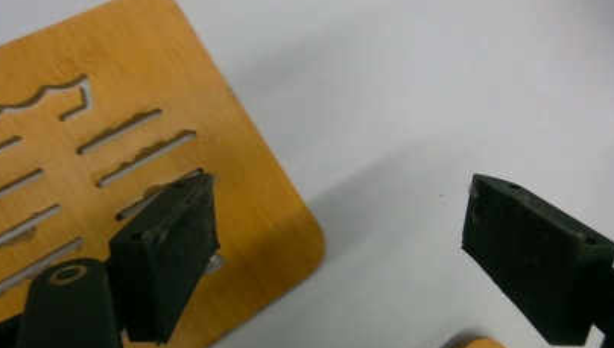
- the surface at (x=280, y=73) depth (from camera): 15.2 cm.
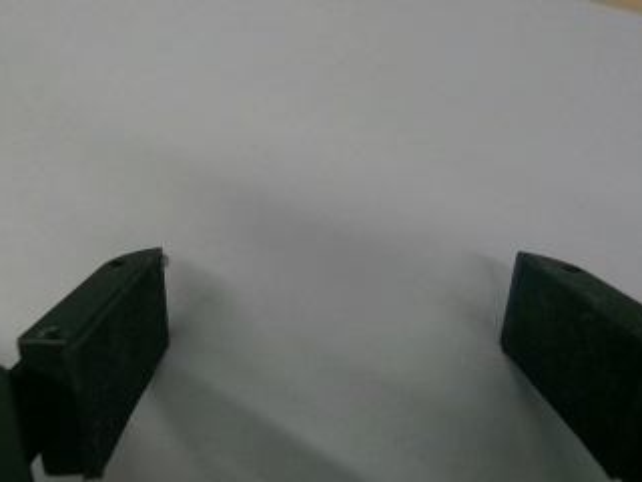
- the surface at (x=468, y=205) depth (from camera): 12.4 cm.
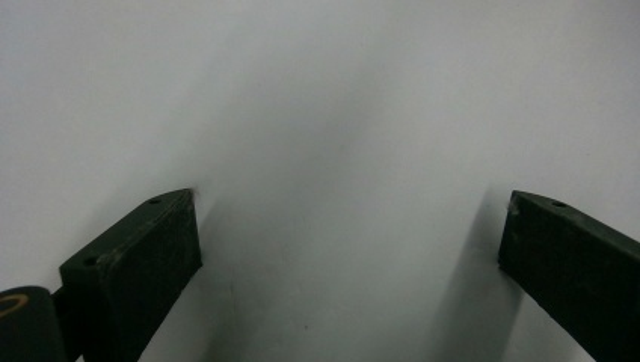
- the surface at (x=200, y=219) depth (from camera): 10.0 cm.
